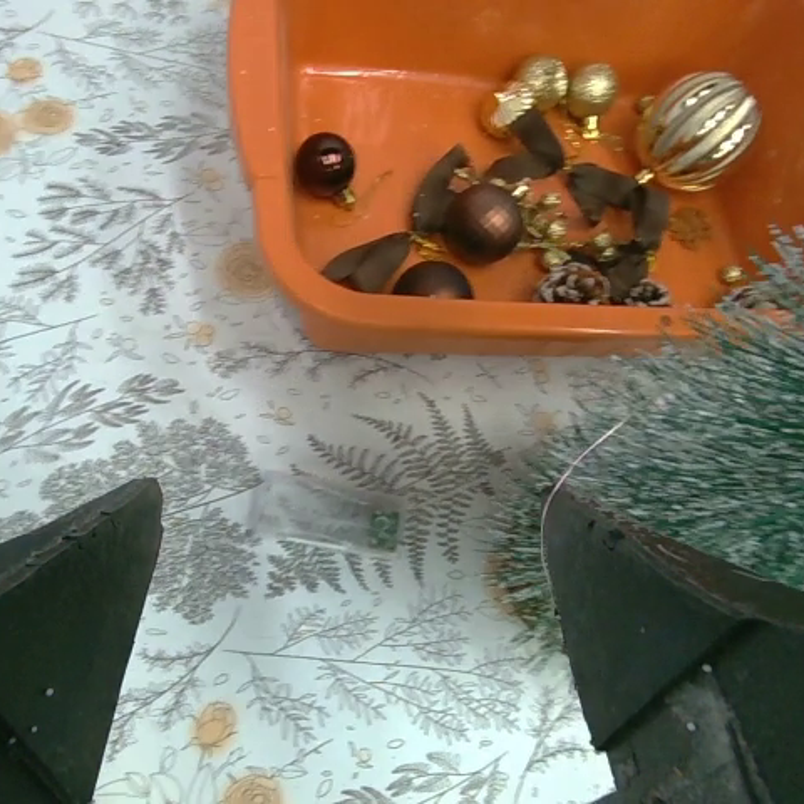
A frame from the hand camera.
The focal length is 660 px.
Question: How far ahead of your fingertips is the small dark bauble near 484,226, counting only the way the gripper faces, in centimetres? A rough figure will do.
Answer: Still 25cm.

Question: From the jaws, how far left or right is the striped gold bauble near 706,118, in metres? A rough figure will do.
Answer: About 0.23m right, I think.

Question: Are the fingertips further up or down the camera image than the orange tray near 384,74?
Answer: The fingertips are further down in the camera image.

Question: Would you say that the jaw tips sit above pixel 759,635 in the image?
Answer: Yes.

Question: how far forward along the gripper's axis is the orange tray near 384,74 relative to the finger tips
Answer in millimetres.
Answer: The orange tray near 384,74 is 394mm ahead.

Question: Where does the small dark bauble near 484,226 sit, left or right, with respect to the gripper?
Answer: I'm going with right.

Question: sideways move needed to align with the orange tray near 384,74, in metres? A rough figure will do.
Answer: Probably 0.02m right.

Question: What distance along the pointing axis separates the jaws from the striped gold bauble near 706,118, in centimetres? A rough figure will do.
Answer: 33cm or so.

